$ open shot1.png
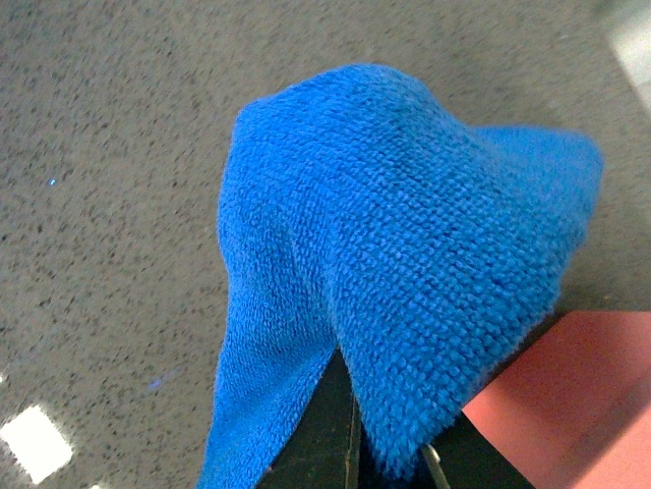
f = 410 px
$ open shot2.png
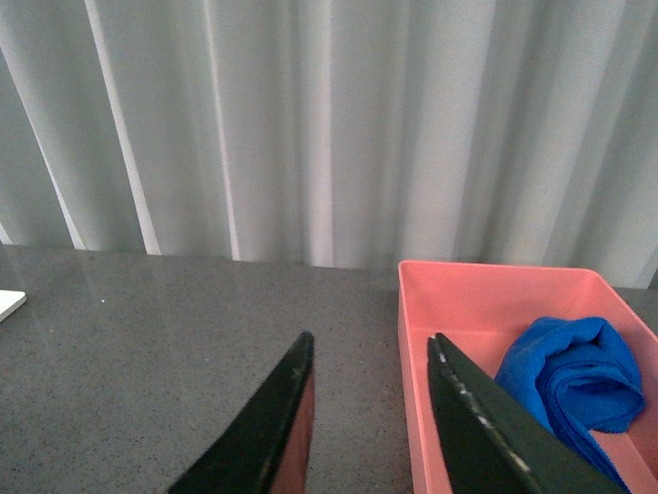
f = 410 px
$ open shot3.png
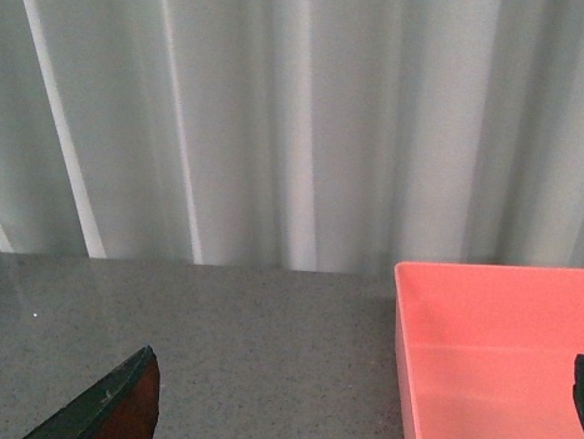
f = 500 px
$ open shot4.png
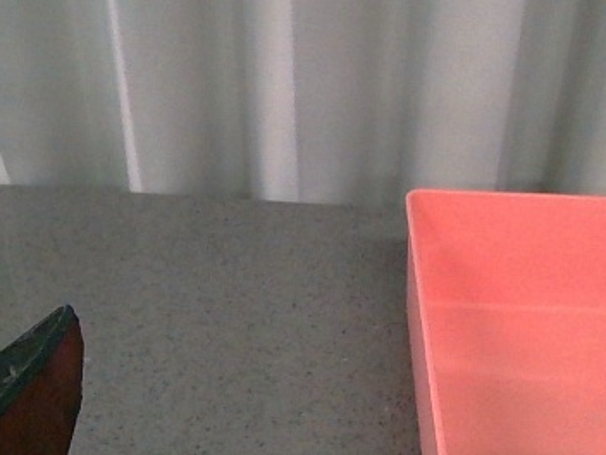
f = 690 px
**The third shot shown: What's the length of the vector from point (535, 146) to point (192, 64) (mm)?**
423 mm

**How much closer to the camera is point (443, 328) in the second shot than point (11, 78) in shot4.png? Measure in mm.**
118 mm

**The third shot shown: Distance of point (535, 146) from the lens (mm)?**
597 mm

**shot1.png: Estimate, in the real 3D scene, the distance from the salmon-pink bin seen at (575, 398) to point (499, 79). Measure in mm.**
223 mm

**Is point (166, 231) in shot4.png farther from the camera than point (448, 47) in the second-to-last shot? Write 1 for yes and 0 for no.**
1

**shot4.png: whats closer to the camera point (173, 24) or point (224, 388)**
point (224, 388)

